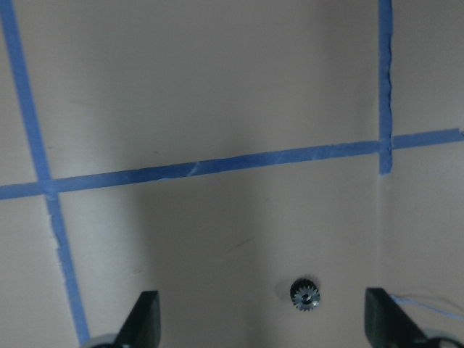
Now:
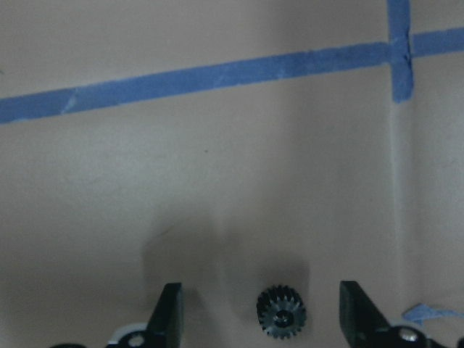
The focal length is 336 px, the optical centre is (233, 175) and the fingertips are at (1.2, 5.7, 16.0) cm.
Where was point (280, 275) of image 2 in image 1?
[305, 273]
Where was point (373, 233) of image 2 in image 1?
[363, 251]
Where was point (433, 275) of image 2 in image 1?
[398, 277]
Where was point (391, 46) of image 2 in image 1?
[380, 142]
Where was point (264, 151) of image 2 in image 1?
[301, 200]
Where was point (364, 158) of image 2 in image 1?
[360, 206]
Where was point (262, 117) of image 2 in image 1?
[301, 181]
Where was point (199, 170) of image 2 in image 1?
[262, 210]
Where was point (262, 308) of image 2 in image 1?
[293, 292]
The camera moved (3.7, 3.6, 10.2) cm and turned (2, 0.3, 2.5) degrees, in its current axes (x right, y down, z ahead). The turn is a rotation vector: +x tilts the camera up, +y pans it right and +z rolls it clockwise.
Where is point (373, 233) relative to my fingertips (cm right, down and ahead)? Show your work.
Match in image 1: (363, 251)
Lens distortion: small
With the camera's turn undone = (363, 251) rotated by (-2, -0.3, -2.5) degrees = (366, 257)
Parallax in y = 257 - 233 = 24 px
Pixels from centre = 257 - 175 = 82 px
Depth = (focal length * move down - pixels from centre * move ahead) / parallax = (336 * 3.6 - 82 * 10.2) / 24 = (1209.6 - 836.4) / 24 = 373.2 / 24 = 15.5 cm
Right of the camera = (x - centre x) * depth / focal length = (373 - 233) * 15.5 / 336 = 6.5 cm
Down from the camera = (y - centre y) * depth / focal length = (233 - 175) * 15.5 / 336 = 2.7 cm
Offset = (right, down, depth) - fingertips = (6.5, 2.7, 15.5) - (1.2, 5.7, 16.0) = (5.3, -3.0, -0.5) cm
If I closed now, would that point be between the fingertips? no
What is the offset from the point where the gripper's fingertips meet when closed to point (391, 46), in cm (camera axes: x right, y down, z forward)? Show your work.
Match in image 1: (380, 142)
Lens distortion: small
With the camera's turn undone = (380, 142) rotated by (-2, -0.3, -2.5) degrees = (376, 148)
Parallax in y = 148 - 46 = 102 px
Pixels from centre = 148 - 175 = -27 px
Depth = (focal length * move down - pixels from centre * move ahead) / parallax = (336 * 3.6 - (-27) * 10.2) / 102 = (1209.6 - (-275.4)) / 102 = 1485 / 102 = 14.6 cm
Right of the camera = (x - centre x) * depth / focal length = (391 - 233) * 14.6 / 336 = 6.9 cm
Down from the camera = (y - centre y) * depth / focal length = (46 - 175) * 14.6 / 336 = -5.6 cm
Offset = (right, down, depth) - fingertips = (6.9, -5.6, 14.6) - (1.2, 5.7, 16.0) = (5.7, -11.3, -1.4) cm
If I closed now, would that point be between the fingertips? no
